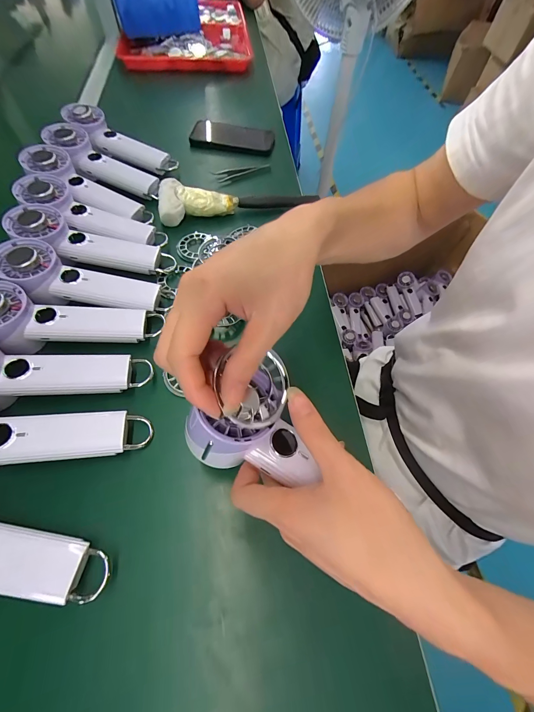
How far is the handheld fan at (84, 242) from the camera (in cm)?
38.6
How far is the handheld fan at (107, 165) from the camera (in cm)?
47.3
